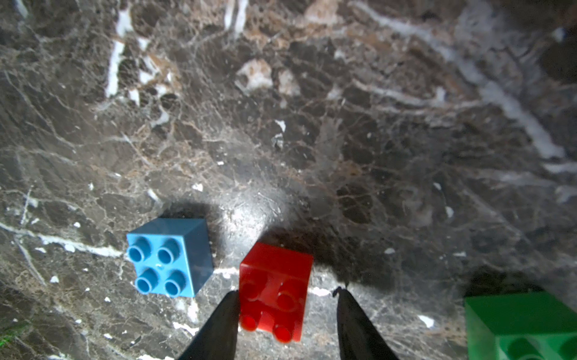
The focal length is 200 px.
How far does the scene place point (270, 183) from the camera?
10.0cm

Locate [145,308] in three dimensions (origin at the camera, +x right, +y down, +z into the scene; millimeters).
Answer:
(-96, 79, 138)

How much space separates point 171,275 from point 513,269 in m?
0.16

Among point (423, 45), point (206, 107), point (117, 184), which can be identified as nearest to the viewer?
point (423, 45)

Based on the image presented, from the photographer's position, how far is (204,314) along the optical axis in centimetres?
12.9

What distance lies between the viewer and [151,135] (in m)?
0.10

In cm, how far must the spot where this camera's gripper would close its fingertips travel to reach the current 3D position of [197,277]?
4.7

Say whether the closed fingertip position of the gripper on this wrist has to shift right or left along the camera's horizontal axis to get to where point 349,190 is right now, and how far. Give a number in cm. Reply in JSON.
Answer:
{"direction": "right", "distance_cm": 2.9}

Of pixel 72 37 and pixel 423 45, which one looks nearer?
pixel 423 45

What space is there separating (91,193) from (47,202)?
39 mm

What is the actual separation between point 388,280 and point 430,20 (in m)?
0.10

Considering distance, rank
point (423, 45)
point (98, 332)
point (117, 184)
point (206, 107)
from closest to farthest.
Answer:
1. point (423, 45)
2. point (206, 107)
3. point (117, 184)
4. point (98, 332)

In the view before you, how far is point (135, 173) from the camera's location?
0.370 feet

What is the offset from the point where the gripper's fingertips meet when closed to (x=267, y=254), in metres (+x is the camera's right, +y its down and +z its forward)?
(-0.010, -0.019, 0.004)

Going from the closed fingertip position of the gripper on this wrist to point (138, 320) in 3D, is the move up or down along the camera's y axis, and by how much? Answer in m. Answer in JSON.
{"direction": "down", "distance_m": 0.039}

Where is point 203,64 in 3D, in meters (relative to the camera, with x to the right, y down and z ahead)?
(-0.037, -0.051, 0.092)

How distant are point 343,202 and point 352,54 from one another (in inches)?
2.29

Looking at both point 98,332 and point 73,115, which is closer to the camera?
point 73,115

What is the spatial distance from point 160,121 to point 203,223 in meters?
0.05

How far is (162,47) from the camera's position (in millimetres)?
93

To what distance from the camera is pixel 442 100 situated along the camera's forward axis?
0.256 feet

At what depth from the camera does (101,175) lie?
118 mm

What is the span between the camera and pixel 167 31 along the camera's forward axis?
0.09 m

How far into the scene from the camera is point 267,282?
0.09 meters

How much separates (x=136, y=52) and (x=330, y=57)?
91 millimetres

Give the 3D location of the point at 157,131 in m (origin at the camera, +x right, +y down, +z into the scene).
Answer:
(-0.066, -0.026, 0.104)

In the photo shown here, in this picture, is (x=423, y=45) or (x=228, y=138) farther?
(x=228, y=138)
